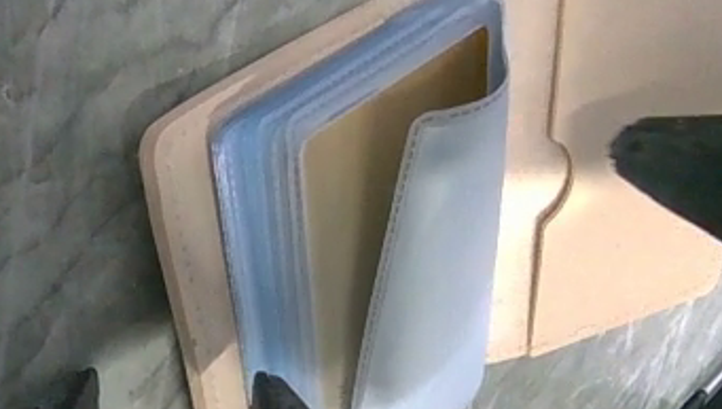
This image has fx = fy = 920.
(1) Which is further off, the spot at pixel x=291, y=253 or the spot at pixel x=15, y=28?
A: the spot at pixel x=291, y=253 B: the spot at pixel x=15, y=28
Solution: A
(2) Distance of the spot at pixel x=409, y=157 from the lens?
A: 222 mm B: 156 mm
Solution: B
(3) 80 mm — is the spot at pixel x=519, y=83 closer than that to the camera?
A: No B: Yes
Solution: A
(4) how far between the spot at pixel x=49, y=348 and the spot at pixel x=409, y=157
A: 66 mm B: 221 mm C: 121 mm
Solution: A
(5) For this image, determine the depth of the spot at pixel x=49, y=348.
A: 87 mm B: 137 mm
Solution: B
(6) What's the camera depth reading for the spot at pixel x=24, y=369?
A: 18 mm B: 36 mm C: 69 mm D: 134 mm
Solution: D
